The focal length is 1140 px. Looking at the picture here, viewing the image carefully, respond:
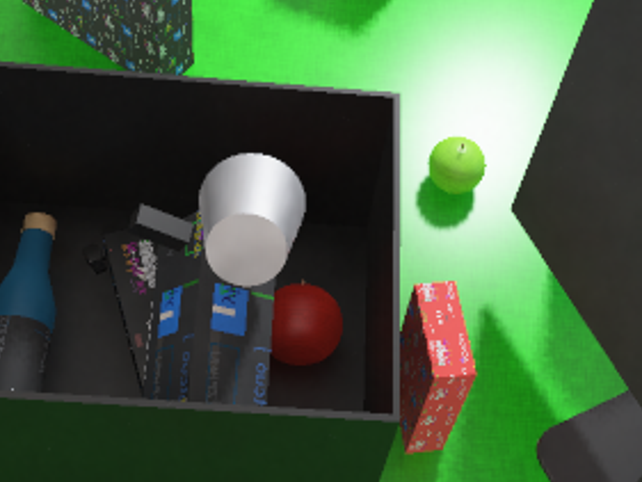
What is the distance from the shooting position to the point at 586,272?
1010mm

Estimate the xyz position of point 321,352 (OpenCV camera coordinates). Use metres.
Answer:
(0.000, 0.101, 1.039)

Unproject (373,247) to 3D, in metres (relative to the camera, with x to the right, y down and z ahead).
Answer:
(0.050, 0.006, 1.078)

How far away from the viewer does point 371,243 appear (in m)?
1.11

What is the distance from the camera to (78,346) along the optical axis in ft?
3.53

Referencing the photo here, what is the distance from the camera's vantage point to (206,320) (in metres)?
0.94

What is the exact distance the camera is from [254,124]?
1.02m

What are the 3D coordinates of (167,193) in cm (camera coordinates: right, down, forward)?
(-15.0, -4.7, 112.4)

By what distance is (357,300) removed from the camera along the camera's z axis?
112.2 cm

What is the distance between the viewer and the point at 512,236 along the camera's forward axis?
1176 millimetres

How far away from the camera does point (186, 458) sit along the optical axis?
90.8 centimetres

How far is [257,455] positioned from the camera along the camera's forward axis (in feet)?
2.95
